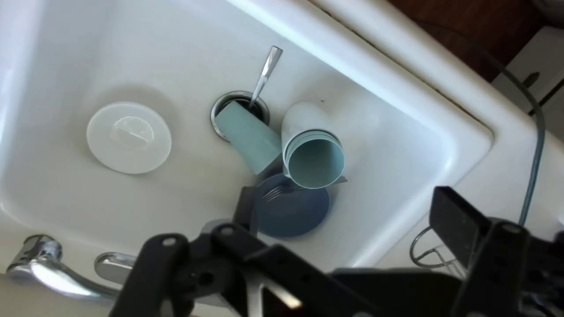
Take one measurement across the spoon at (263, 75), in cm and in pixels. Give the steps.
Real span ≈ 11.7 cm
Endpoints: (249, 104), (278, 47)
Span in the image = √((278 - 249)² + (104 - 47)²) = 64 px
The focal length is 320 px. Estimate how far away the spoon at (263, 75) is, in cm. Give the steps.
Distance from the camera = focal length × real span / span in the image = 320 × 11.7 / 64 = 58.5 cm
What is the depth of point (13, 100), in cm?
37.1
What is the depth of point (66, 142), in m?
0.545
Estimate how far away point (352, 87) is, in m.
0.614
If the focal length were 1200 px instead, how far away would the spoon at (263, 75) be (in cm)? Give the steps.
Distance from the camera = focal length × real span / span in the image = 1200 × 11.7 / 64 = 219.4 cm
